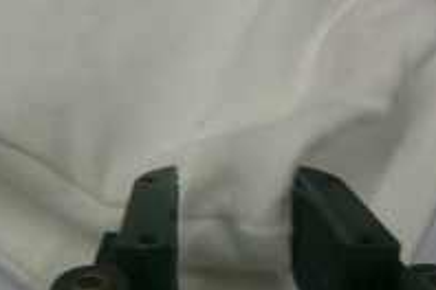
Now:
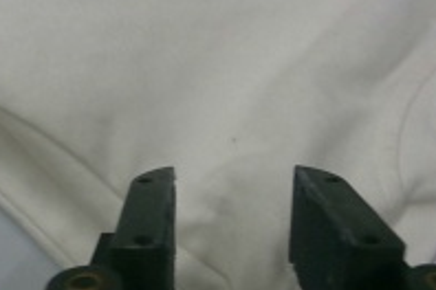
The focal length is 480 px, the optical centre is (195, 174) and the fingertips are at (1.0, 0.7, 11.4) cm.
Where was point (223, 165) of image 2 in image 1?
[194, 148]
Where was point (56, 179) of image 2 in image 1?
[14, 184]
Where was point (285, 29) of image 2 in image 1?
out of view
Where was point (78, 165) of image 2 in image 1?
[38, 166]
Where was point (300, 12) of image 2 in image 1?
out of view
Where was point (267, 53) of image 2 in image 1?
[222, 23]
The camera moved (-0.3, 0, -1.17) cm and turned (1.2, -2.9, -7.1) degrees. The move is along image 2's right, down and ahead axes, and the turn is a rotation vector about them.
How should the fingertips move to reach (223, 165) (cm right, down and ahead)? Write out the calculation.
In image 1: (194, 148)
Lens distortion: small
Without the rotation = (194, 148) rotated by (-1.2, 2.9, 7.1) degrees = (221, 160)
Parallax in y = 160 - 165 = -5 px, too small to triangulate
Depth: about 13.1 cm
Right of the camera = (x - centre x) * depth / focal length = (223 - 195) * 13.1 / 480 = 0.8 cm
Down from the camera = (y - centre y) * depth / focal length = (165 - 174) * 13.1 / 480 = -0.2 cm
From the fingertips = (right, down, depth) - fingertips = (0.8, -0.2, 13.1) - (1.0, 0.7, 11.4) = (-0.2, -0.9, 1.7) cm
Is that point where the fingertips would close? no
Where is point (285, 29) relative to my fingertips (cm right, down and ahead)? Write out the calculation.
In image 1: out of view, so can't triangulate
Depth: about 17.3 cm
Right of the camera = (x - centre x) * depth / focal length = (285 - 195) * 17.3 / 480 = 3.2 cm
Down from the camera = (y - centre y) * depth / focal length = (29 - 174) * 17.3 / 480 = -5.2 cm
From the fingertips = (right, down, depth) - fingertips = (3.2, -5.2, 17.3) - (1.0, 0.7, 11.4) = (2.2, -5.9, 5.9) cm
Is that point where the fingertips would close? no
